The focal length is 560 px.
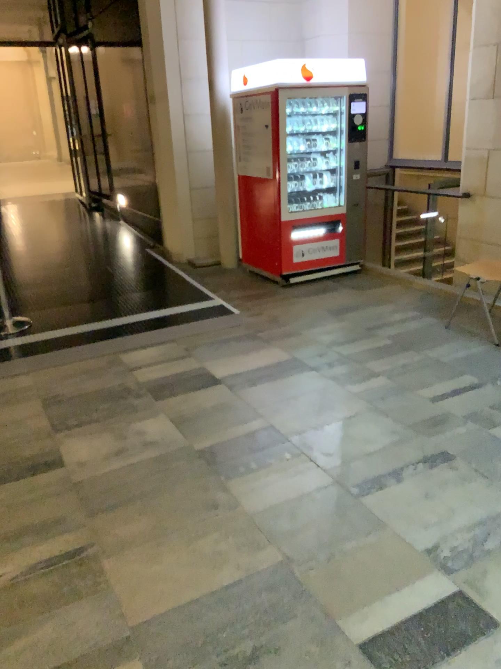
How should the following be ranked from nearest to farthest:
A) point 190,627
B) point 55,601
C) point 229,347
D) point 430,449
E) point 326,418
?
1. point 190,627
2. point 55,601
3. point 430,449
4. point 326,418
5. point 229,347

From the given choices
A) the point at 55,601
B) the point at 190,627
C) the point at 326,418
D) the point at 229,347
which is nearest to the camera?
the point at 190,627

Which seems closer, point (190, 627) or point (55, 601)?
point (190, 627)

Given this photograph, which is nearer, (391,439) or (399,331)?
(391,439)

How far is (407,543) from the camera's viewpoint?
2133 millimetres

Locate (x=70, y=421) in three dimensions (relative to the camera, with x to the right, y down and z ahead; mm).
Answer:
(-1025, 535, 3193)

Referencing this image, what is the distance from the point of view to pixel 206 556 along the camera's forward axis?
2125 millimetres

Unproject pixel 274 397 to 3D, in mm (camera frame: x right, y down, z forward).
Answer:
(148, 419, 3342)

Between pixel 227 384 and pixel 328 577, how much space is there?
170 centimetres

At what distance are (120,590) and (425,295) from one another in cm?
377

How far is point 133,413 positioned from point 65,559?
1178 mm

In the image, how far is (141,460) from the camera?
278 centimetres

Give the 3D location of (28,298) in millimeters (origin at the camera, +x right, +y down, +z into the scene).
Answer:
(-1956, -259, 4941)

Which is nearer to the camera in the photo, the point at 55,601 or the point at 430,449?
the point at 55,601

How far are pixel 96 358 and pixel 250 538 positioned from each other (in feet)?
7.42

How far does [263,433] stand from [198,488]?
0.55m

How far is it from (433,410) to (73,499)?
1.93 meters

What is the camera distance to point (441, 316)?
14.5 feet

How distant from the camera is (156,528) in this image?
2.29 m

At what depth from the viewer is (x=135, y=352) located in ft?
13.5

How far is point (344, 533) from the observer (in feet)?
7.23

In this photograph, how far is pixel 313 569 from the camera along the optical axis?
203cm

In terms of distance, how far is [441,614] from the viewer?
1825 millimetres
